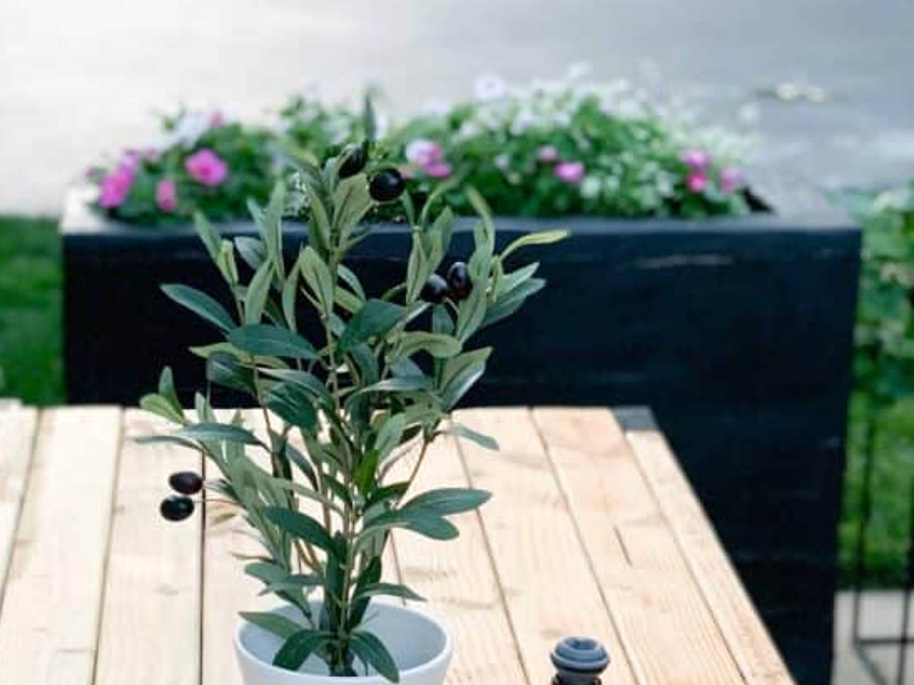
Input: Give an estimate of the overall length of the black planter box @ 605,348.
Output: About 92.4 cm, I think.
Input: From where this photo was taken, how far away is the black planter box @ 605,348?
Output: It's 398.3 cm away.
